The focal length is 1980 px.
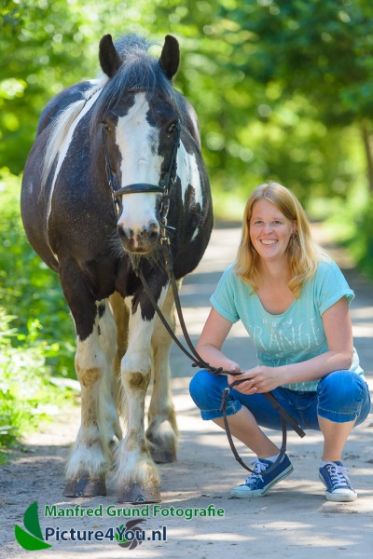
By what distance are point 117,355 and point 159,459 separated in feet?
3.05

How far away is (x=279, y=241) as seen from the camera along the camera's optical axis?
981cm

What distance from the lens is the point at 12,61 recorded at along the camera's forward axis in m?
37.7

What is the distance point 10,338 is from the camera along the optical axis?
1664 centimetres

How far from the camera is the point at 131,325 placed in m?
10.6

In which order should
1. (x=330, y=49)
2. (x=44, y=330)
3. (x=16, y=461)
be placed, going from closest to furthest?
(x=16, y=461)
(x=44, y=330)
(x=330, y=49)

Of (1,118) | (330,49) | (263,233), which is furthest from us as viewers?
(1,118)

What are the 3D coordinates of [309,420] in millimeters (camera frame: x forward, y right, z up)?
(9969, 617, -711)

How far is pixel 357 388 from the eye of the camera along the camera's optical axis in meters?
9.37

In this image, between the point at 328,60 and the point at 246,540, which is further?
the point at 328,60

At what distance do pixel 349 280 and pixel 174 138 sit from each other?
2203 centimetres

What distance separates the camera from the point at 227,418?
9891 millimetres

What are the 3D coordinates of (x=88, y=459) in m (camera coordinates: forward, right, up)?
(10.57, -0.53, -0.96)

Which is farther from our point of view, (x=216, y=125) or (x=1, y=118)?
(x=216, y=125)

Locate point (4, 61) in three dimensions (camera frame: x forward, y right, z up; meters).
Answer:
(36.87, -3.40, 4.07)

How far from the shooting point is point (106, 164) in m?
9.95

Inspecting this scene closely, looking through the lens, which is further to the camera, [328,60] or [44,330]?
[328,60]

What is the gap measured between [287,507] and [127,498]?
2.93 feet

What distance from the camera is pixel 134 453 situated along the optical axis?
10312 millimetres

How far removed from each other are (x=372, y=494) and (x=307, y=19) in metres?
20.2

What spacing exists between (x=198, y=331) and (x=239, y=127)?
5415 centimetres

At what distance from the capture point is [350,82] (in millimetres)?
33500

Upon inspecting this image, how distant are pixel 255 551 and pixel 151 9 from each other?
83.5 feet
